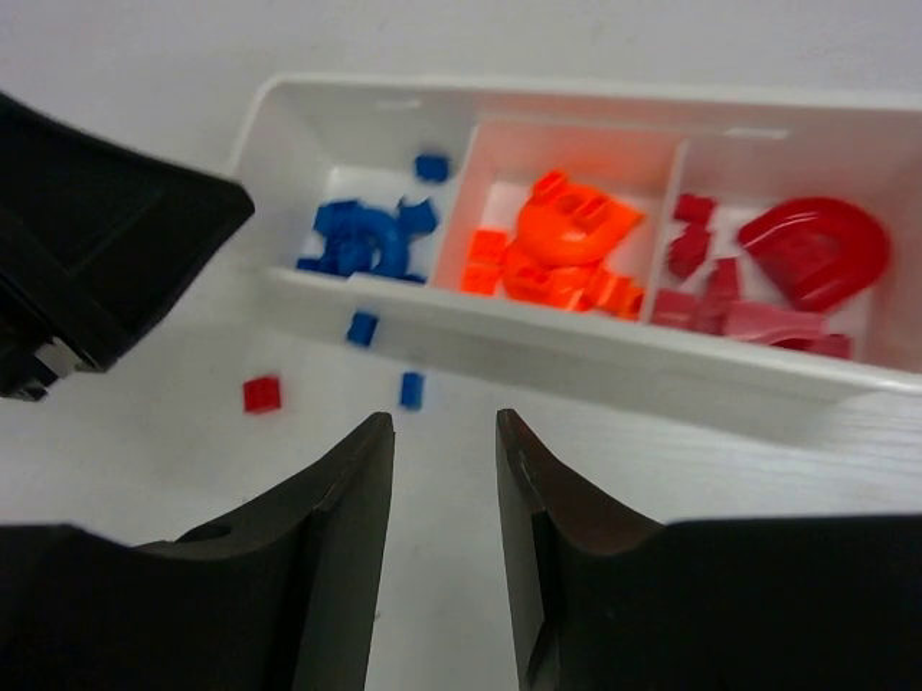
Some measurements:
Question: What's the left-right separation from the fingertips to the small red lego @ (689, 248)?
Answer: 9.6 centimetres to the right

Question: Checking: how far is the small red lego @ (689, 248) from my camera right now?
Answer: ~22.6 centimetres

